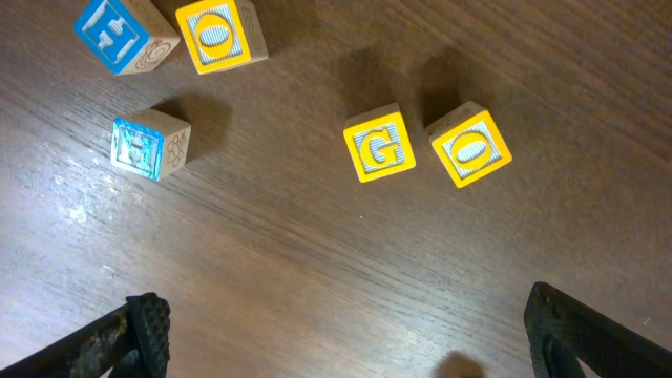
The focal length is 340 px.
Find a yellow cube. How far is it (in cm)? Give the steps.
Pixel: (465, 137)
Endpoints: (451, 112), (484, 175)
Span in the image = sqrt((484 - 451)**2 + (175 - 112)**2) = 71 px
Real span ~ 3.8 cm
Depth = focal length * real span / span in the image = 340 * 3.8 / 71 = 18.2 cm
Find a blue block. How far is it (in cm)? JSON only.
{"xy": [108, 27], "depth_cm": 16.6}
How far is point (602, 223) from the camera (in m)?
0.208
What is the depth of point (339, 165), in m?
0.213
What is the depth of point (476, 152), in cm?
16.9
